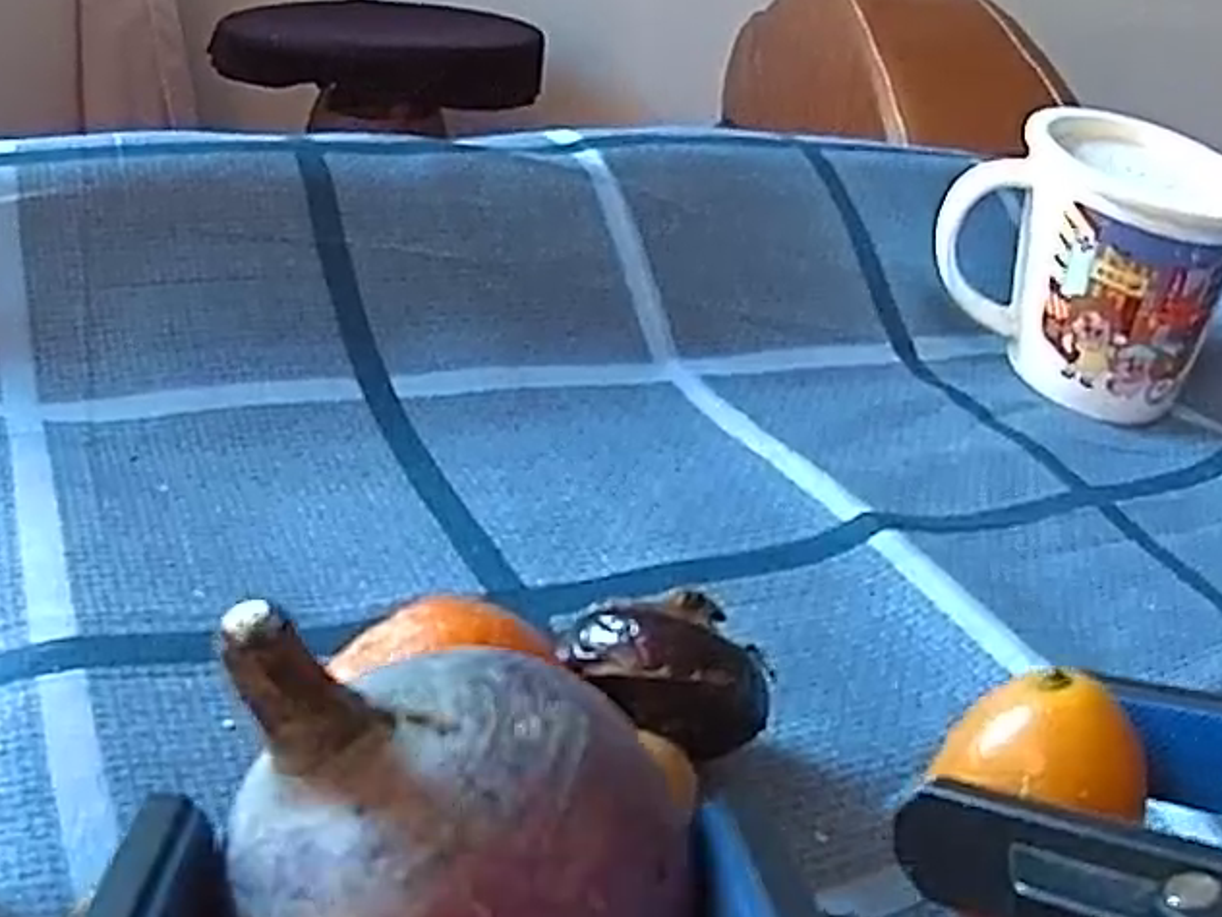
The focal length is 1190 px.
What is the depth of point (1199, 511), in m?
0.34
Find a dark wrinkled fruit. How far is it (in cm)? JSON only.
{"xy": [693, 683], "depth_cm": 20.7}
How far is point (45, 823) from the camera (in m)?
0.20
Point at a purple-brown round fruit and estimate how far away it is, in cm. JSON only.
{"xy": [457, 840], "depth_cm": 10.0}
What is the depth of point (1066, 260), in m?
0.38
